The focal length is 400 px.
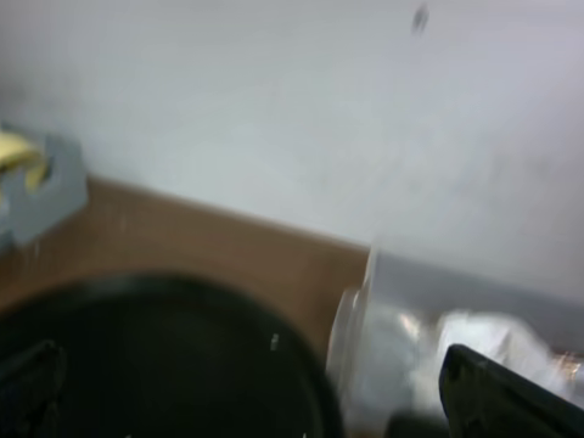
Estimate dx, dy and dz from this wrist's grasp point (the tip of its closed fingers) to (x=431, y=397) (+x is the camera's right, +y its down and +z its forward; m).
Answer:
(0.136, 0.127, 0.278)

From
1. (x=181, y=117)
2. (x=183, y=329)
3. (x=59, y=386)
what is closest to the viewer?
(x=59, y=386)

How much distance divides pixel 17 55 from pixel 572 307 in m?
0.96

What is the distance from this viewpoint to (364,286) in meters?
0.55

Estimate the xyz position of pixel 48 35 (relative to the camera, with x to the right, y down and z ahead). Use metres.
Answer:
(-0.403, -0.304, 0.609)

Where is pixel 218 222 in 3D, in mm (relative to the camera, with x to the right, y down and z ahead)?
(-123, 5, 645)

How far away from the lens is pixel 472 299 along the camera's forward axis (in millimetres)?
566

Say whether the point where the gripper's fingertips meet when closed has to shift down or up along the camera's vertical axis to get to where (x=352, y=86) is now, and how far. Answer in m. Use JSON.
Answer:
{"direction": "up", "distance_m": 0.218}

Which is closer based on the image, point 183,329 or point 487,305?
point 183,329

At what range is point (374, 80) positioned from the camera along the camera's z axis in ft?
1.80

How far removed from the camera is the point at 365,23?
20.50 inches

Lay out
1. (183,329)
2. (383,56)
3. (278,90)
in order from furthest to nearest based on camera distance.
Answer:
(278,90), (383,56), (183,329)

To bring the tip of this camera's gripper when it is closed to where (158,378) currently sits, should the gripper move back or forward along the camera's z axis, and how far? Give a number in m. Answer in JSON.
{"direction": "forward", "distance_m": 0.270}

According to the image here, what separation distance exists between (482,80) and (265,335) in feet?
1.37

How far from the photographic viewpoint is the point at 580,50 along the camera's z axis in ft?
1.62

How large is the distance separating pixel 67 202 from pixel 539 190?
0.68 meters

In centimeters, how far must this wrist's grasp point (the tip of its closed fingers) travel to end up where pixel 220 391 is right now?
30.7

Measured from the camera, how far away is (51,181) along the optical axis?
53.5 cm

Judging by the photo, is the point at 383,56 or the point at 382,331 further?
the point at 383,56

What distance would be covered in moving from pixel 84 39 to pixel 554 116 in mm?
685

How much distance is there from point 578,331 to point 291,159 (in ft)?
1.45

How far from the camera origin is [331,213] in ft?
2.14

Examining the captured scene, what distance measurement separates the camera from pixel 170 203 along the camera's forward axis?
26.45 inches

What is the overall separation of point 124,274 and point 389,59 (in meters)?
0.44

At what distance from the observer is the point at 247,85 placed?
586mm

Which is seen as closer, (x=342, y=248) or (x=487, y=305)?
(x=487, y=305)

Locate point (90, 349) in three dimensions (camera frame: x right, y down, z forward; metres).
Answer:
(-0.203, 0.132, 0.378)
